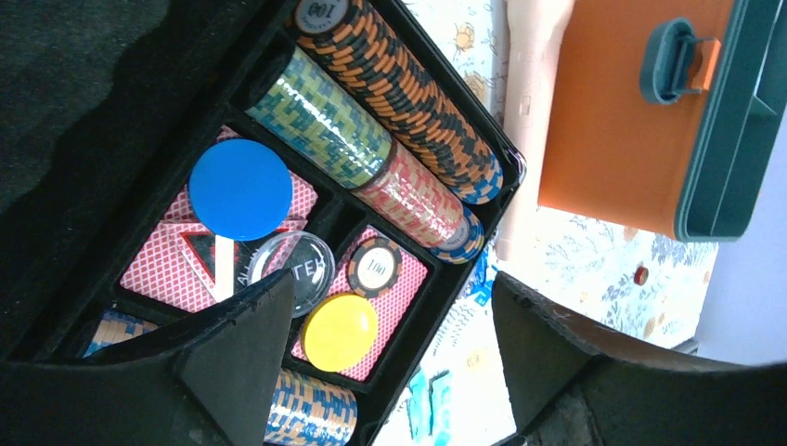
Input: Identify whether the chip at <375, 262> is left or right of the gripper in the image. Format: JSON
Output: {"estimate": "left"}
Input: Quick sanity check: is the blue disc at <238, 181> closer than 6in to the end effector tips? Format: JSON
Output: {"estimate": true}
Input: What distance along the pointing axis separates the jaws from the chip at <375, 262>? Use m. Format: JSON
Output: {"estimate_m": 0.063}
